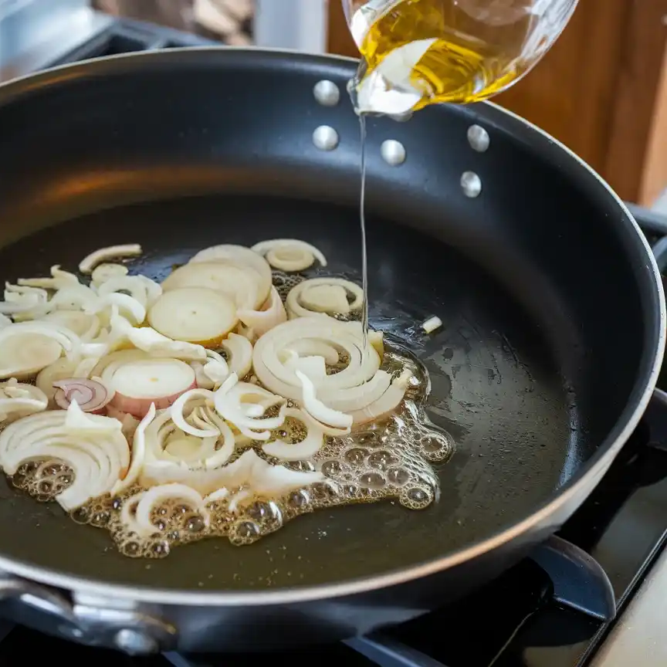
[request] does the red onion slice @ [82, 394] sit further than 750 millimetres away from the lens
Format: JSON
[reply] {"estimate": false}
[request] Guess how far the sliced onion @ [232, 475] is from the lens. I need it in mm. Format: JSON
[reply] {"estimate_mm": 528}
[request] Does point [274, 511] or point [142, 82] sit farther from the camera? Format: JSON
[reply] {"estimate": "point [142, 82]"}
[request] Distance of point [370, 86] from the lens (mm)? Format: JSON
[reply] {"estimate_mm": 558}
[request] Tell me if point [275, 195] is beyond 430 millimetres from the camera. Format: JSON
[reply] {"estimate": true}
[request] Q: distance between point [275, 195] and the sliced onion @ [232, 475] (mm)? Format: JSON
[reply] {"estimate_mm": 175}
